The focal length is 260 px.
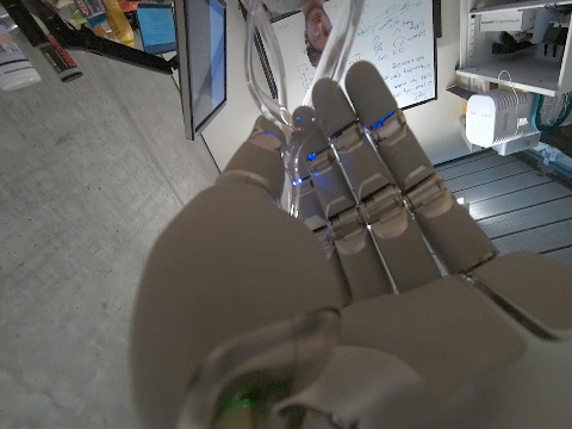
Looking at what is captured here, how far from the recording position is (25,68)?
94.6 centimetres

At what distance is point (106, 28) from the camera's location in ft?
3.909

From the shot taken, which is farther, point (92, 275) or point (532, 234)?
point (532, 234)

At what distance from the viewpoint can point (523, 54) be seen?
160.6 centimetres

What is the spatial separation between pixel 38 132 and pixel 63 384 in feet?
2.904

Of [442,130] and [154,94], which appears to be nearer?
[154,94]

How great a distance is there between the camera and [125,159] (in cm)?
157.0

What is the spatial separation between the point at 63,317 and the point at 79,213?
15.58 inches

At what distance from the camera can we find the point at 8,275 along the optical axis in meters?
0.963

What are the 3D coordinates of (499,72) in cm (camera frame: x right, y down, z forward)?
(134.6, -82.3, 154.6)

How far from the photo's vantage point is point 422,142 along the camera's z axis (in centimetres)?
241.0

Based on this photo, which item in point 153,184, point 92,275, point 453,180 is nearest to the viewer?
point 92,275

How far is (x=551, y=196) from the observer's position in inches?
66.01

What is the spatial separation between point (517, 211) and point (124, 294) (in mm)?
2447

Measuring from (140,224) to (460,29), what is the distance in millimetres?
2406

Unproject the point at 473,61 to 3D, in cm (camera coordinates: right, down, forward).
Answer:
(141.0, -105.4, 186.9)

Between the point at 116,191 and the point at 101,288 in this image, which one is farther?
the point at 116,191

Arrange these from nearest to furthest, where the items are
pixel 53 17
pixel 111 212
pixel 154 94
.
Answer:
pixel 53 17 → pixel 111 212 → pixel 154 94

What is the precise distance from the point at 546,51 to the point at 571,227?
0.972m

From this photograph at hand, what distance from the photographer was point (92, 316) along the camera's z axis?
3.836 feet

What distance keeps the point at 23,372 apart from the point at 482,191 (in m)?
2.706

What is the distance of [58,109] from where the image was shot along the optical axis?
129.7cm

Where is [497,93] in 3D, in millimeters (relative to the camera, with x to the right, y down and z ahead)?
(1299, -682, 1504)
